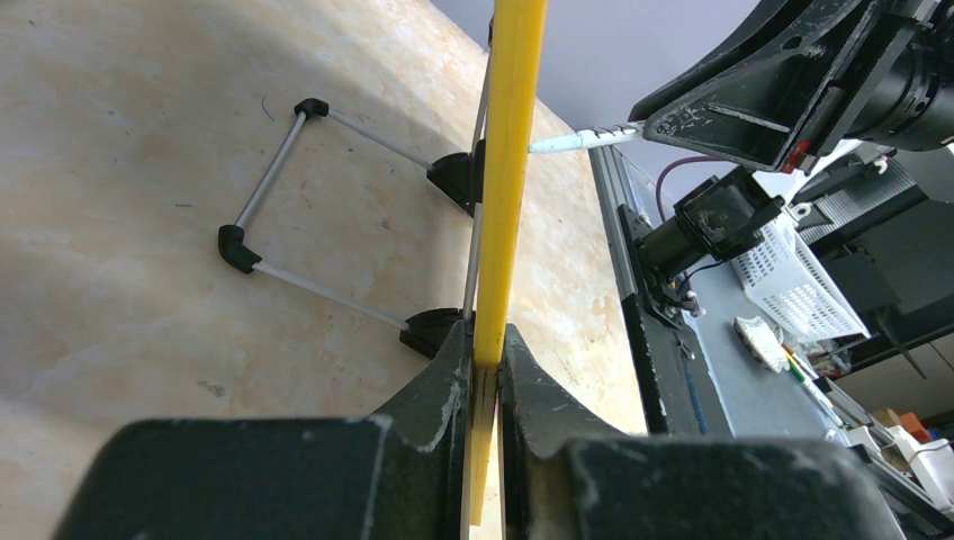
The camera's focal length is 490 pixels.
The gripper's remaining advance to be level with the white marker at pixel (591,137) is 14.2 cm.
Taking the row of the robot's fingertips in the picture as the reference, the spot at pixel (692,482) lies below it.
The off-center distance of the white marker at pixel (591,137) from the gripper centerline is 5.7 cm to the right.
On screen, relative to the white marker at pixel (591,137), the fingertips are lower.
